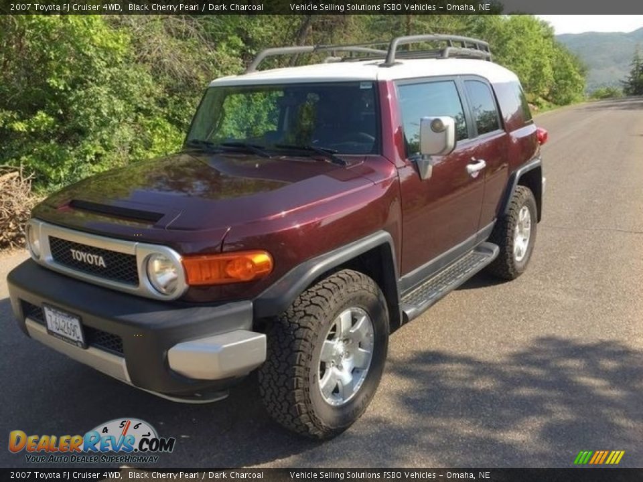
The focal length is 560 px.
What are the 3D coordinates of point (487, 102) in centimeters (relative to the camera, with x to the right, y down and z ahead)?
(140, -117, 467)

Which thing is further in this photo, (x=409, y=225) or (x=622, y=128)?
(x=622, y=128)

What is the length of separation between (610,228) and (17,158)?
26.7ft

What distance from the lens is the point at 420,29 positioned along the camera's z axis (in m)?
26.1

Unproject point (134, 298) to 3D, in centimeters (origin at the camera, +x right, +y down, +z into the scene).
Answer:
(-88, 27, 263)

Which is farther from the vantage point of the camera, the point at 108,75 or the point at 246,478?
the point at 108,75

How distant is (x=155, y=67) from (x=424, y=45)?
15178 millimetres

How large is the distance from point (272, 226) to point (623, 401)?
7.64 feet

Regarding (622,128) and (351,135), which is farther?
(622,128)

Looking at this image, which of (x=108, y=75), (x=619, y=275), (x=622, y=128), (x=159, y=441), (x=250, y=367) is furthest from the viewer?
(x=622, y=128)

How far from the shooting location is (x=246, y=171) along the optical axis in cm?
325

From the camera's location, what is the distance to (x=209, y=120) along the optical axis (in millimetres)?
4109

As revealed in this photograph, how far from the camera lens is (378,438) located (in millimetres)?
2984

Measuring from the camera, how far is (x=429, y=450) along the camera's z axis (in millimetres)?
2869

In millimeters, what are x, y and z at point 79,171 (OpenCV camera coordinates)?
(-3647, -1044, 8367)

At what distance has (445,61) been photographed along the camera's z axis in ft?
14.0

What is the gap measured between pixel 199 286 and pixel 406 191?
1.47 m

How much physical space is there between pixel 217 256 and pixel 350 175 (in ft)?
3.28

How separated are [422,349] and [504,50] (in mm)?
40977

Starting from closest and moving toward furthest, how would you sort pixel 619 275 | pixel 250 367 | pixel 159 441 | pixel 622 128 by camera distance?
pixel 250 367
pixel 159 441
pixel 619 275
pixel 622 128

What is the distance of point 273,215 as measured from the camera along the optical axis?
261 centimetres

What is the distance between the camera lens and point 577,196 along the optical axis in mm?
8516

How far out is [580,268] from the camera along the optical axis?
5.40m
